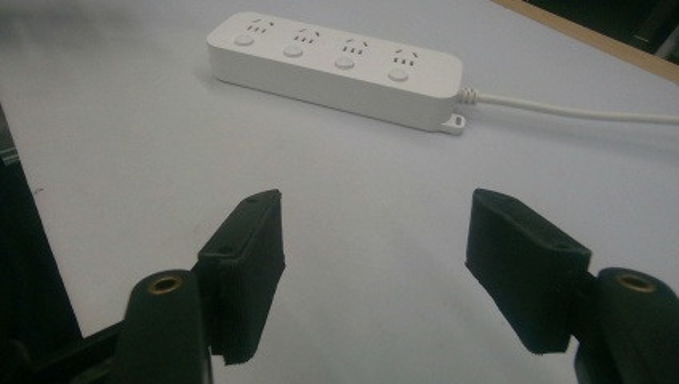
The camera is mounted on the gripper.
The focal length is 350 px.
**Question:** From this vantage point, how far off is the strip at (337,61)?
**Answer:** 263mm.

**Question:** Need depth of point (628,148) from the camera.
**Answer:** 271mm.

